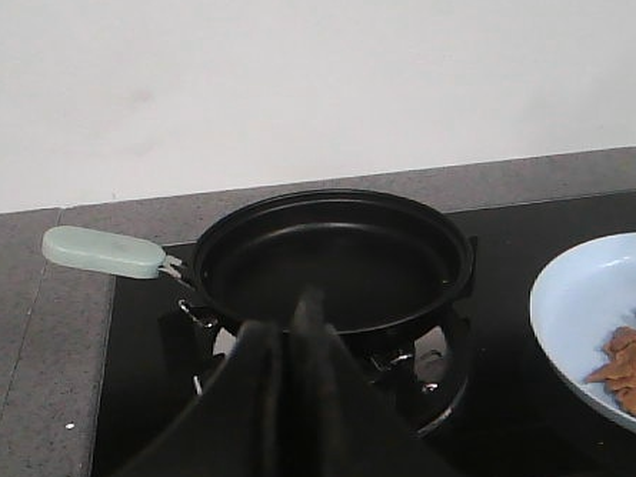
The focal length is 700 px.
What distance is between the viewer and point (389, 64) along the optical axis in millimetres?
655

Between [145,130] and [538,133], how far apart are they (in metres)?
0.395

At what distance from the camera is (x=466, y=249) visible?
0.411 m

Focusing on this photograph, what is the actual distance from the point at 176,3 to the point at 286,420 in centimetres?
55.0

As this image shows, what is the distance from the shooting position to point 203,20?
0.602 metres

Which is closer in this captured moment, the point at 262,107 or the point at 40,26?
the point at 40,26

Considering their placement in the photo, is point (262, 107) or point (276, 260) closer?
point (276, 260)

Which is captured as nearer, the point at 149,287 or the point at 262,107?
the point at 149,287

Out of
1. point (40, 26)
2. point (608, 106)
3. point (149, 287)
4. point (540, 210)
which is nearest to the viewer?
point (149, 287)

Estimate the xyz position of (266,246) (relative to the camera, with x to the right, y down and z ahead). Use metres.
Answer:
(-0.035, 0.005, 0.473)

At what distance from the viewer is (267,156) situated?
2.236 feet

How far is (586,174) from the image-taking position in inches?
27.52

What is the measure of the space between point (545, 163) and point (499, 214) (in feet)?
0.437

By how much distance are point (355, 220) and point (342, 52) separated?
0.726 feet

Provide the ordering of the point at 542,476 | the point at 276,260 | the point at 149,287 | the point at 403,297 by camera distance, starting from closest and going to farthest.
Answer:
the point at 542,476
the point at 403,297
the point at 276,260
the point at 149,287

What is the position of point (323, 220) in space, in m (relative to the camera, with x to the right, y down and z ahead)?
(0.004, -0.013, 0.489)

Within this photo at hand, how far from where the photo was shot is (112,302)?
531mm

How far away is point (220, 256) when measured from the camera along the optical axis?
446 millimetres

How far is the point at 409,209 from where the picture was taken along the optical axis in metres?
0.469

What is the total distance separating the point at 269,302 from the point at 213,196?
0.280 metres

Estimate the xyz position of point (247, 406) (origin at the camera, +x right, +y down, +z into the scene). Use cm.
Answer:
(-0.9, 2.1, 8.8)

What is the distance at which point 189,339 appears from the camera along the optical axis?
1.376 ft

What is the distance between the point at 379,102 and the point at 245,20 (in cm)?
15.1
